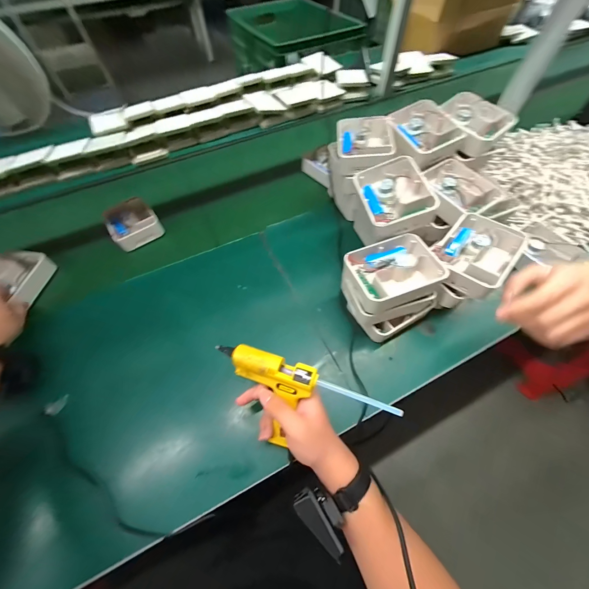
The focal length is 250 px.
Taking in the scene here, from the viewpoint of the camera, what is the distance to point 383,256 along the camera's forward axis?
41.4 centimetres

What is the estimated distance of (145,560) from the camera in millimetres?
402

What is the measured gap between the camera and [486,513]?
887mm

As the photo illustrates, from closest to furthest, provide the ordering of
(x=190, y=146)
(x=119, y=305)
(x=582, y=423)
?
(x=119, y=305) → (x=190, y=146) → (x=582, y=423)

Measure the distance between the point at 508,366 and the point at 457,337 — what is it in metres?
0.88

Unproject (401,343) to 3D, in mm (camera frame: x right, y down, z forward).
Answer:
(192, 87, 452)

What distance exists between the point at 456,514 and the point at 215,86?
1.84 m

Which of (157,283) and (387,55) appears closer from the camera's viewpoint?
(157,283)

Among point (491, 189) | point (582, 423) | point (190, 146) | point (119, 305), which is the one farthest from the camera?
point (582, 423)

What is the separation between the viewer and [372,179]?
1.489 ft

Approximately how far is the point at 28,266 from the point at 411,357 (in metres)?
0.79

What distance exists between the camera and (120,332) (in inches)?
20.87

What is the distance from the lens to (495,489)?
921 millimetres

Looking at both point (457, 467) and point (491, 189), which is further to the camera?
point (457, 467)

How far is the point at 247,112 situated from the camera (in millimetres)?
809

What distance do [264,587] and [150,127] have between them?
1.17 meters

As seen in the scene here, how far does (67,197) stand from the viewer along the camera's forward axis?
743mm

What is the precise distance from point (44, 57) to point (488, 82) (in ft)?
9.20

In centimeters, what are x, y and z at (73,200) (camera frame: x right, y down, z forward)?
(-67.7, -28.7, 77.2)

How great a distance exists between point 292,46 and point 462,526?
2.03 meters

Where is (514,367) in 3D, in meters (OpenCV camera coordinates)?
(0.907, 0.300, 1.040)

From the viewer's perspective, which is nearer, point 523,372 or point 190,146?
point 190,146

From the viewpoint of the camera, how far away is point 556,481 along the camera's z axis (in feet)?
2.94
